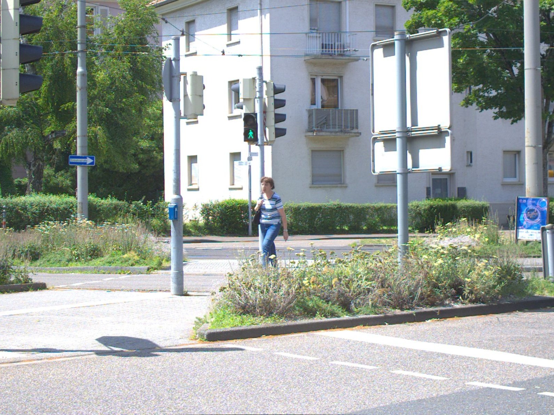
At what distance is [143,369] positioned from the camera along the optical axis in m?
9.75

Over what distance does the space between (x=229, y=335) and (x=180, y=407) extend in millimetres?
3360

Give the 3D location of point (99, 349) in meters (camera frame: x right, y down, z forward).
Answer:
(-1.63, 1.29, 10.84)

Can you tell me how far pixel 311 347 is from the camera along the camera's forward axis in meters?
11.2

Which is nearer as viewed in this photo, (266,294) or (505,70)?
(266,294)

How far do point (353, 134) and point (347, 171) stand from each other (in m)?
1.68

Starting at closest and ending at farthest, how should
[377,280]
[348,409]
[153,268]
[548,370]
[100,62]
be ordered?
1. [348,409]
2. [548,370]
3. [377,280]
4. [153,268]
5. [100,62]

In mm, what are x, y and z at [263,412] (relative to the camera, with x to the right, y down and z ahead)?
(-91, 1367, 7949)

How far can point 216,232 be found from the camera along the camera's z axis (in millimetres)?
39372

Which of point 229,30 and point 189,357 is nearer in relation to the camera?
point 189,357

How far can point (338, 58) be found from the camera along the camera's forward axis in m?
45.7

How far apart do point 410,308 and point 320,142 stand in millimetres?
32540

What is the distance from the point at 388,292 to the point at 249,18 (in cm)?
3494

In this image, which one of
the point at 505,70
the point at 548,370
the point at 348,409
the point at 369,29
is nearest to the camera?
the point at 348,409

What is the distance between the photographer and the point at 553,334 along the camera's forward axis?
12368 millimetres

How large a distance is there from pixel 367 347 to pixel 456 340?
1.08m

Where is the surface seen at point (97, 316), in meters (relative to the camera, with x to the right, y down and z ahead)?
(-2.03, 1.23, 13.41)

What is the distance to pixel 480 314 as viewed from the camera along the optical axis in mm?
14073

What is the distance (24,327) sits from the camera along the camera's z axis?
12361 millimetres

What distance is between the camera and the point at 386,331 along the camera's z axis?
40.6ft

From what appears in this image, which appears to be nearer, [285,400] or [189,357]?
[285,400]

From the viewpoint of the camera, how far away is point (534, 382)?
9.29m

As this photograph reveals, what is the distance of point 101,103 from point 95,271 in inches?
747
